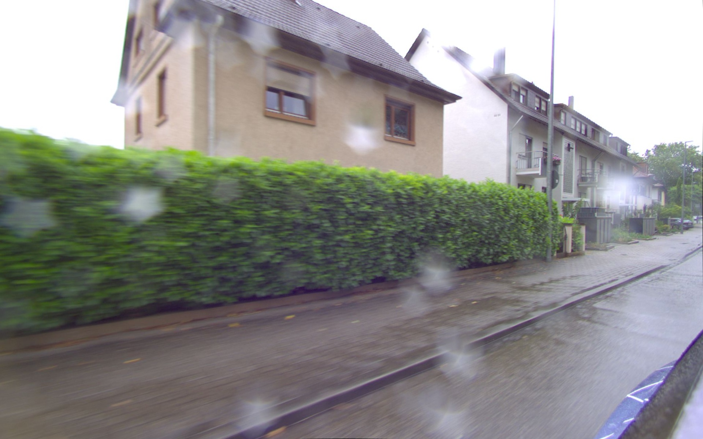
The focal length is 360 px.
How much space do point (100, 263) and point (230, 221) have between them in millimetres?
1481

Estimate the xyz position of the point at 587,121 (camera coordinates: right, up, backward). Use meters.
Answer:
(20.15, 7.53, -30.36)

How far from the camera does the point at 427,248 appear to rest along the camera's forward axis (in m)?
7.48

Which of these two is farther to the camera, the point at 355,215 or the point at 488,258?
the point at 488,258

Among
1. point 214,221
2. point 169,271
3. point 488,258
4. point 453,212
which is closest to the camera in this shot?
point 169,271

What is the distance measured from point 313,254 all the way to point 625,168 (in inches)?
1594

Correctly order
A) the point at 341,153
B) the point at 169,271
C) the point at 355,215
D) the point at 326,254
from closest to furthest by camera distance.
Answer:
1. the point at 169,271
2. the point at 326,254
3. the point at 355,215
4. the point at 341,153

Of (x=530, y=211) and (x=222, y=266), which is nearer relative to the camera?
(x=222, y=266)

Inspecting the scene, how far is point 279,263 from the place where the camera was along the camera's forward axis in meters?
5.28

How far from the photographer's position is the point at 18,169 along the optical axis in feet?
11.5

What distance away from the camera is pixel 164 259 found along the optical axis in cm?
426

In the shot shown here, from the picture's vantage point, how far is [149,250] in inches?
165

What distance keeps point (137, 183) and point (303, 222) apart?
87.8 inches

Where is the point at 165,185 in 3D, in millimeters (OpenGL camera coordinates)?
(-2158, 347, -4334)

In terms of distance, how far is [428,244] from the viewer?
24.4ft

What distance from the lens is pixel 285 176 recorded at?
543 centimetres

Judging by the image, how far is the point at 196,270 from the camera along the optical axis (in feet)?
14.8

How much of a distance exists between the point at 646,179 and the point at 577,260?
1802 inches

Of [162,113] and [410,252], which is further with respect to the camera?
[410,252]

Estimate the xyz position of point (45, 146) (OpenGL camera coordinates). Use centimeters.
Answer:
(-314, 70, -379)

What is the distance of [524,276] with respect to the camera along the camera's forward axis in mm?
8576

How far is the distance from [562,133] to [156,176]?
26.0 metres

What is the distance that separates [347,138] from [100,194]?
8929 mm
